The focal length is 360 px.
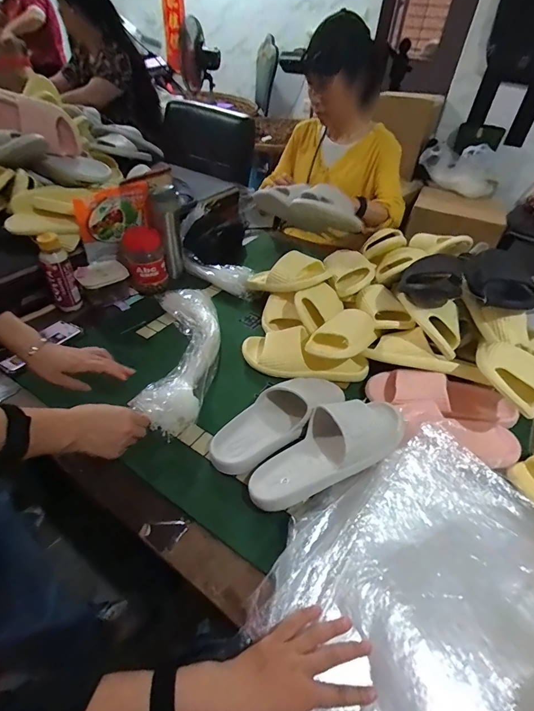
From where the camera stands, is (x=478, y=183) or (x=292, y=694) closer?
(x=292, y=694)

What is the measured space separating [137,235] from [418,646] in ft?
3.00

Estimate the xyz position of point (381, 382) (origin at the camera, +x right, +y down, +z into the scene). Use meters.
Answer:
(0.217, 0.051, 0.692)

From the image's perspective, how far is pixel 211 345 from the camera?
730mm

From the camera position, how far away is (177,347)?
30.50 inches

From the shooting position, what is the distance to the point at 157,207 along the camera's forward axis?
0.87 meters

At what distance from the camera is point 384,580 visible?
432 mm

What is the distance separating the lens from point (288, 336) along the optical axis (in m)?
0.73

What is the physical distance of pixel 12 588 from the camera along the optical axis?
0.58m

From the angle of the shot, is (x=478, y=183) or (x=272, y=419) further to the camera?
(x=478, y=183)

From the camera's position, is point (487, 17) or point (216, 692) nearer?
point (216, 692)

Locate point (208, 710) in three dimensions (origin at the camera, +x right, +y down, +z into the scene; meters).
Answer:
(-0.054, 0.326, 0.331)

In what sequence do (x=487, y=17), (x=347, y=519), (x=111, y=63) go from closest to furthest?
(x=347, y=519)
(x=111, y=63)
(x=487, y=17)

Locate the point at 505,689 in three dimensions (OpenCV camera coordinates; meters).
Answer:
(0.242, 0.339, 0.368)

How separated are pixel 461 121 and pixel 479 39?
0.32 m

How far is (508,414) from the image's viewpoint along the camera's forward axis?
0.63m

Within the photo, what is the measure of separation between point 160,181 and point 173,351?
44.4 cm

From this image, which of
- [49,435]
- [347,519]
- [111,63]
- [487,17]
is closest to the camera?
[49,435]

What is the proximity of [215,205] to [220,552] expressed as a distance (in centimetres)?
94.1

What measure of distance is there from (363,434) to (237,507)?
210 mm

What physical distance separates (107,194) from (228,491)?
2.209 ft

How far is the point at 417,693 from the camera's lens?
1.194 feet

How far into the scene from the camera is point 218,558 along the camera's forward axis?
1.572 feet
